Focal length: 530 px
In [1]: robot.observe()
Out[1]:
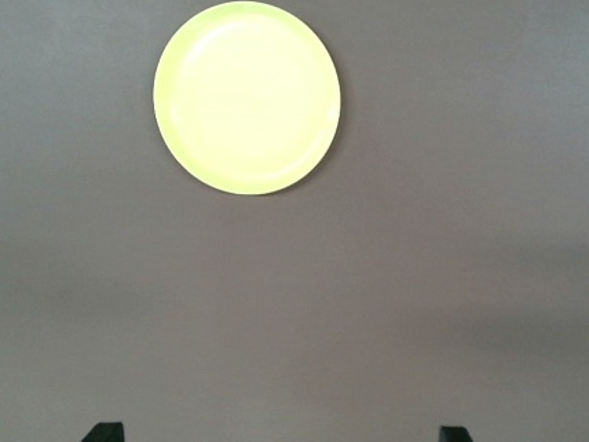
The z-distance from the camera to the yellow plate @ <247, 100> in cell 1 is 539 mm.
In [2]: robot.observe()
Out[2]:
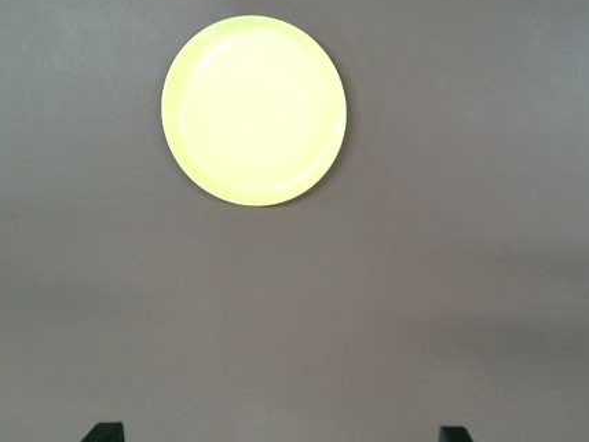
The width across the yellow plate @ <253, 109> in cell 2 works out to 188 mm.
